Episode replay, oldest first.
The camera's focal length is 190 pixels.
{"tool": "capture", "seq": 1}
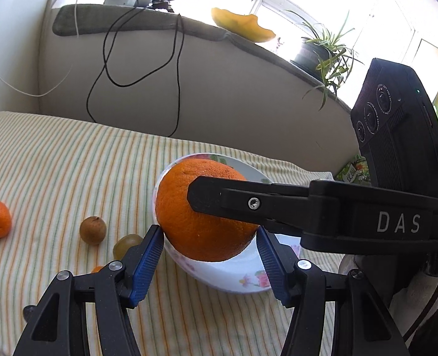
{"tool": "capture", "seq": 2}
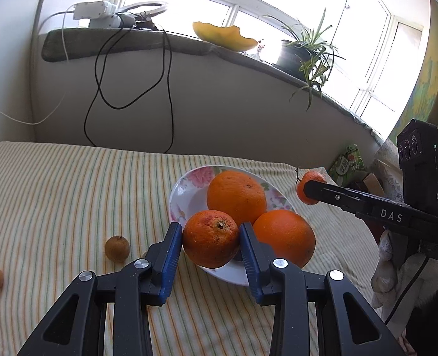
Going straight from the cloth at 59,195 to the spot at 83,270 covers 105 millimeters.
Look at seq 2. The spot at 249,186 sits 215 millimeters from the camera.
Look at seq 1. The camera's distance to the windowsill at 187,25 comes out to 307 millimeters.
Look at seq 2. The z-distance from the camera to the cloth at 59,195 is 176 millimeters.
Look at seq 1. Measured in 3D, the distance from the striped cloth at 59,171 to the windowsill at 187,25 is 370 millimeters.
